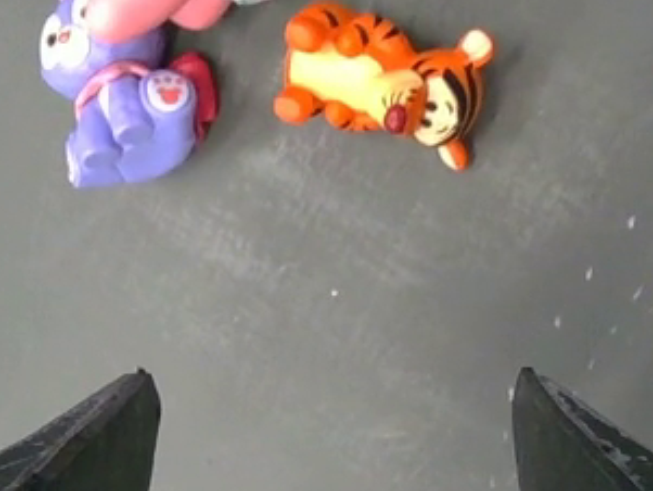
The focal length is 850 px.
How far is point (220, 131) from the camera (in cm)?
24.2
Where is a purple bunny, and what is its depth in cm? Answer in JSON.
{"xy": [146, 111], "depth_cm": 21.5}
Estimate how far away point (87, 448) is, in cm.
10.8
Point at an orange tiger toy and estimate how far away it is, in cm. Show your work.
Location: (352, 68)
Edges: (287, 61), (480, 103)
Apparent span = √((480 - 287)² + (103 - 61)²) = 198 px
Real span ≈ 4.7 cm
Distance = focal length × real span / apparent span = 850 × 4.7 / 198 = 20.2 cm
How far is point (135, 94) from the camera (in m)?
0.22
